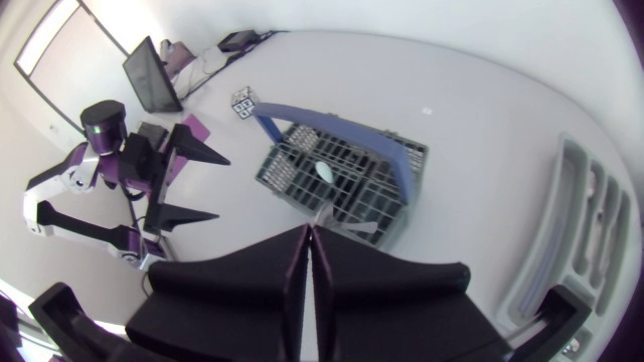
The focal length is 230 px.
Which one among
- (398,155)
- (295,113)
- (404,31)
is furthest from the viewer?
(404,31)

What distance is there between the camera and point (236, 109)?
0.613 m

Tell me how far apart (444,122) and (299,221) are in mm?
350

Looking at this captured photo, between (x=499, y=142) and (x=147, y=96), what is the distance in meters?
1.480

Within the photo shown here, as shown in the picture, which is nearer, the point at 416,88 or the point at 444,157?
the point at 444,157

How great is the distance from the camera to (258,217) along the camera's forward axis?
458 mm

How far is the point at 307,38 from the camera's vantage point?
77.4 centimetres

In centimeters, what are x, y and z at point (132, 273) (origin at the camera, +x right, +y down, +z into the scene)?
(-59.8, 34.3, 52.4)

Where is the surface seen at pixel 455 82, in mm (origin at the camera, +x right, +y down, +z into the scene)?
(337, -205, 437)

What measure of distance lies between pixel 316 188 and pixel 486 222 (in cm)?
28.5

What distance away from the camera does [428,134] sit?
40.6cm

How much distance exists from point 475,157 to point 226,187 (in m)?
0.550

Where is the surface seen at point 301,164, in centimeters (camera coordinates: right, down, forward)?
(-1.6, -0.7, 33.2)

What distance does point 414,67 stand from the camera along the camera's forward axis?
0.505 metres

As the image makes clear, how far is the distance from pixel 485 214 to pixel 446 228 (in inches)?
3.01

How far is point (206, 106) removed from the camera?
801 mm

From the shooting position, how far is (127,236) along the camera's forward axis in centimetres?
40.0

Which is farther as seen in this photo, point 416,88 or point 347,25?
point 347,25

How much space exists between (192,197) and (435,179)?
0.589 m

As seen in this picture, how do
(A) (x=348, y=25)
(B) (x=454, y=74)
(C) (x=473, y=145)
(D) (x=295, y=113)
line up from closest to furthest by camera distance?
(D) (x=295, y=113)
(C) (x=473, y=145)
(B) (x=454, y=74)
(A) (x=348, y=25)

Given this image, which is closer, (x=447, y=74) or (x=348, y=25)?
(x=447, y=74)

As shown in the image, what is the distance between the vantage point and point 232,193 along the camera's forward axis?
0.520m

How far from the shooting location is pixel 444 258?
0.958 feet
